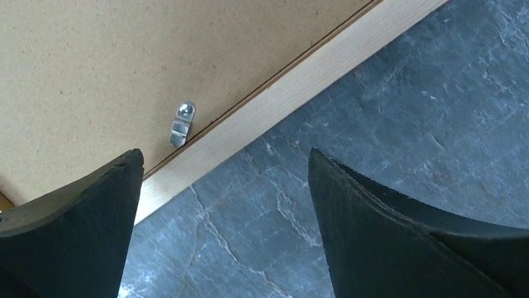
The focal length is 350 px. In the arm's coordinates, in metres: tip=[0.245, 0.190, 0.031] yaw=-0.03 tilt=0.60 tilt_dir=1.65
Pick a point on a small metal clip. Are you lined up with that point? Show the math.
Small metal clip: pixel (180, 129)
Going straight down, the gripper lands at: (226, 146)
Offset right in the picture ~ -0.022 m
Offset up in the picture ~ 0.007 m
Picture right, in the arm's axes = (cos(yaw), sin(yaw)) = (cos(-0.03), sin(-0.03)) = (1.000, -0.030)
Picture up, in the arm's axes = (-sin(yaw), cos(yaw)) = (0.030, 1.000)
Move = offset right * picture right + offset up * picture up = -0.022 * (1.000, -0.030) + 0.007 * (0.030, 1.000) = (-0.022, 0.008) m
Goal = tip + move = (0.245, 0.190) + (-0.022, 0.008) = (0.223, 0.198) m
Distance to move = sqrt((-0.022)**2 + 0.008**2) = 0.023 m
Lined up (within 0.02 m)? 0.023 >= 0.02, so no
